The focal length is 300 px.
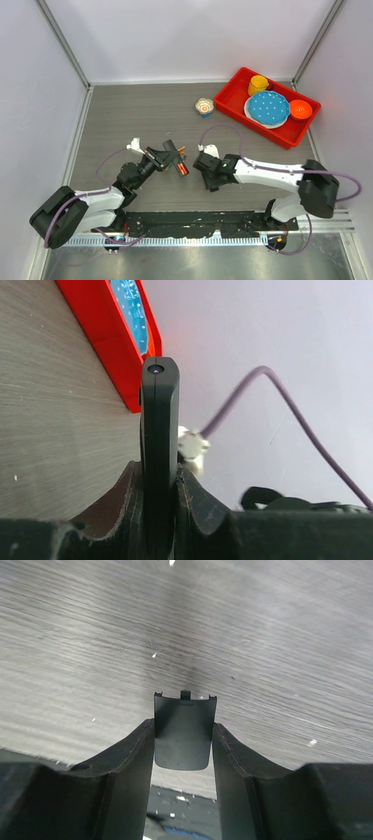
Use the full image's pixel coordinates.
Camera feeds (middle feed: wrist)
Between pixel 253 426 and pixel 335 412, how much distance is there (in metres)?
0.204

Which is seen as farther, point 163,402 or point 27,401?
point 27,401

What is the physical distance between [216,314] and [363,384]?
0.407 meters

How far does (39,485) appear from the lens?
29.8cm

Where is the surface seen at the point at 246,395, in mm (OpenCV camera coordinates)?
(155, -65, 804)

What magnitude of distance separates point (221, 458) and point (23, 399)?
0.584 metres

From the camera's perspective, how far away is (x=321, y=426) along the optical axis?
0.780 m

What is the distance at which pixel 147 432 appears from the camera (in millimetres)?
97

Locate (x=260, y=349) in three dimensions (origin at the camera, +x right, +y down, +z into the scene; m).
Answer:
(0.191, -0.182, 0.802)

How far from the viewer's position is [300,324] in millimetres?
790

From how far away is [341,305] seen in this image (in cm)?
77.8

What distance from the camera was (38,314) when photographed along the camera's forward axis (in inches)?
14.58

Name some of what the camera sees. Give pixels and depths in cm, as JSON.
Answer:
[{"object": "remote control", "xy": [159, 425], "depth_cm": 9.6}]

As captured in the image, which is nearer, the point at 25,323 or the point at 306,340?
the point at 25,323

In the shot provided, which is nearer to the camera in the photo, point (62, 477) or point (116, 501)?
point (116, 501)

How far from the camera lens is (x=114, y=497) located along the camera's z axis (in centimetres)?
9.4

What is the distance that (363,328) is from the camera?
771mm

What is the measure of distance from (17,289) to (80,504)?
0.267 meters
